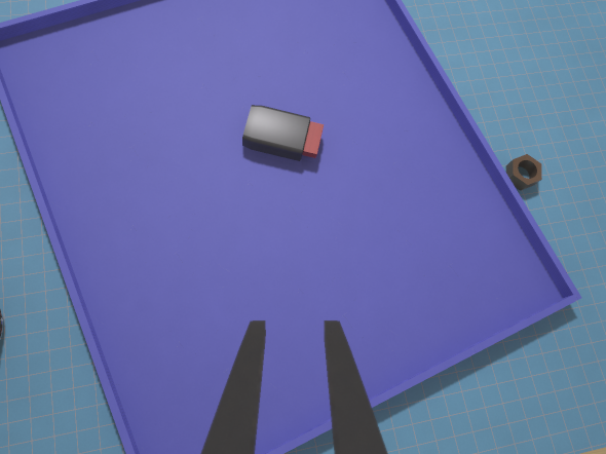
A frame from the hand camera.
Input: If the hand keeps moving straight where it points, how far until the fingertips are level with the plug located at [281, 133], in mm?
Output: 201 millimeters
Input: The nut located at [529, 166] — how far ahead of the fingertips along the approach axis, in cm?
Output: 21.6 centimeters
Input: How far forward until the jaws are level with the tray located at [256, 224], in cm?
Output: 17.8 centimeters
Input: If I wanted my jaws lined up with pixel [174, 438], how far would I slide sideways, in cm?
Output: left 6.4 centimeters
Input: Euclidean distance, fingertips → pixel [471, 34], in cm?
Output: 31.9 centimeters
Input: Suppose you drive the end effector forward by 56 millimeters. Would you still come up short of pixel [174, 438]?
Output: yes
